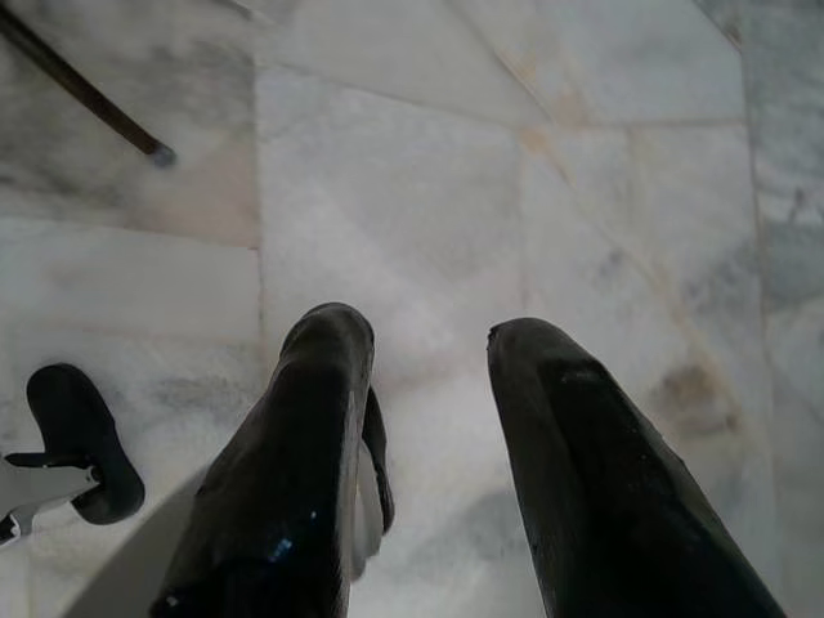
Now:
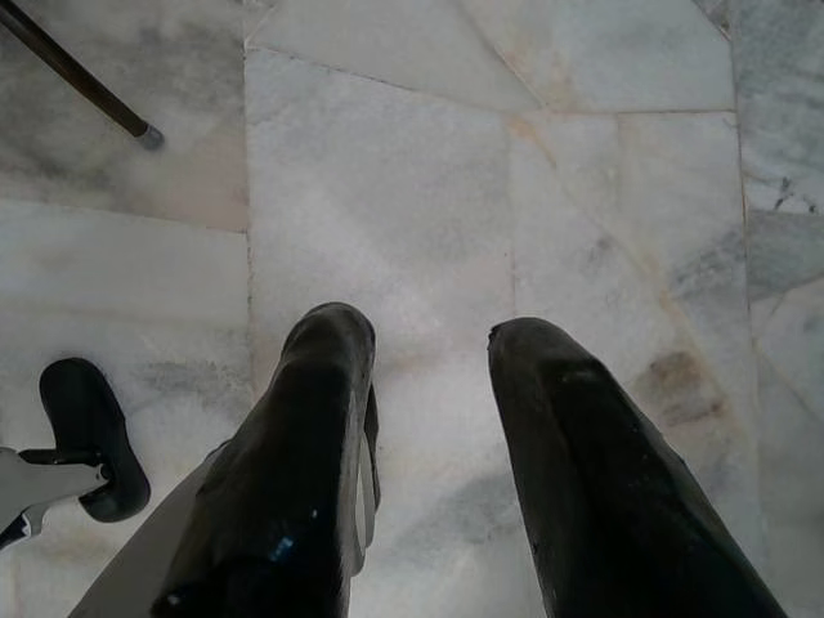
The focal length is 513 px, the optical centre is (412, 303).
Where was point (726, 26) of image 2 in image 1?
[737, 37]
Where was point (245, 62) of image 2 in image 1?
[255, 79]
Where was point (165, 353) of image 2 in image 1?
[176, 370]
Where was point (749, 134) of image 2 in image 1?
[762, 146]
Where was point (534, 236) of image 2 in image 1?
[545, 250]
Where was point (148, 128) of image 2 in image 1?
[159, 145]
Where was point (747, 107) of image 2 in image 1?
[759, 119]
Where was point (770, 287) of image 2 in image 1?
[784, 300]
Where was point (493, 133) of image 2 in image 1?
[504, 147]
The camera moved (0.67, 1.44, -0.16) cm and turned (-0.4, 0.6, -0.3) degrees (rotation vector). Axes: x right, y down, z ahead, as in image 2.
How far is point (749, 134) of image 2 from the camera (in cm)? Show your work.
In image 1: (762, 146)
Lens distortion: small
Without the rotation = (762, 146) rotated by (0.4, -0.6, 0.3) degrees = (756, 145)
Disparity in y = 145 − 134 = 11 px
Pixels from centre = 145 − 303 = -158 px
Depth = (focal length × move down − pixels from centre × move ahead) / disparity = (513 × 1.44 − (-158) × (-0.16)) / 11 = (738.72 − 25.28) / 11 = 713.44 / 11 = 64.9 cm
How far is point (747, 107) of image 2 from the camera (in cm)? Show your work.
In image 1: (759, 119)
Lens distortion: small
Without the rotation = (759, 119) rotated by (0.4, -0.6, 0.3) degrees = (753, 118)
Disparity in y = 118 − 107 = 11 px
Pixels from centre = 118 − 303 = -185 px
Depth = (focal length × move down − pixels from centre × move ahead) / disparity = (513 × 1.44 − (-185) × (-0.16)) / 11 = (738.72 − 29.6) / 11 = 709.12 / 11 = 64.5 cm
